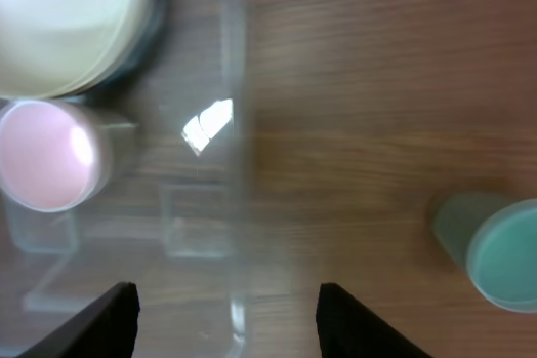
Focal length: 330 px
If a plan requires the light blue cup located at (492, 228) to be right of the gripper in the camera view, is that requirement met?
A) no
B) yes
B

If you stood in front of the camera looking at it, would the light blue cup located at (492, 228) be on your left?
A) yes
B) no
A

